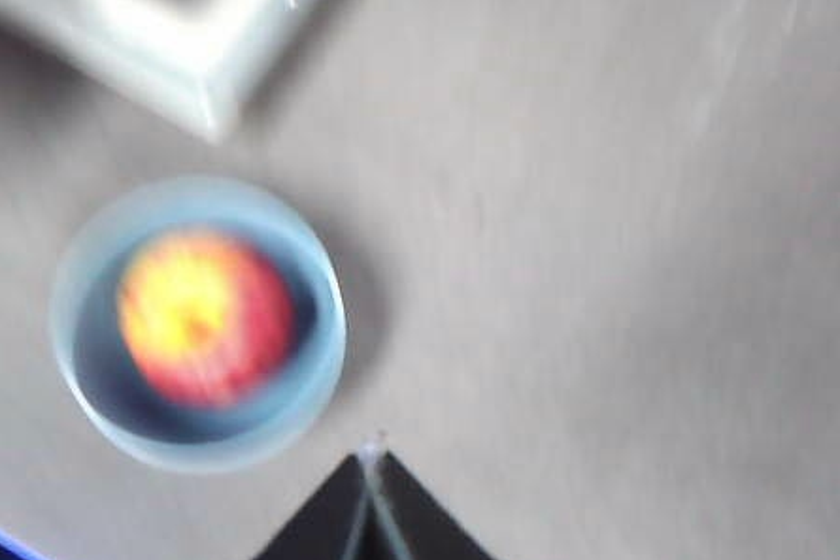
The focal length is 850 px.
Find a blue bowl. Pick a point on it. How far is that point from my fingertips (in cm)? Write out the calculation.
Where the fingertips would meet: pixel (372, 474), depth: about 13.4 cm
Blue bowl: pixel (167, 434), depth: about 37.1 cm
Forward = object depth - fingertip depth = 37.1 - 13.4 = 23.7 cm
Right of the fingertips: about -9.0 cm
Down from the fingertips: about 2.9 cm
Distance = sqrt(forward^2 + right^2 + down^2) = sqrt(23.7^2 + (-9.0)^2 + 2.9^2) = 25.5 cm
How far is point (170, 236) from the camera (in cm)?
39.2
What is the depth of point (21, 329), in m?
0.418
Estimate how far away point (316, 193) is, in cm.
43.8
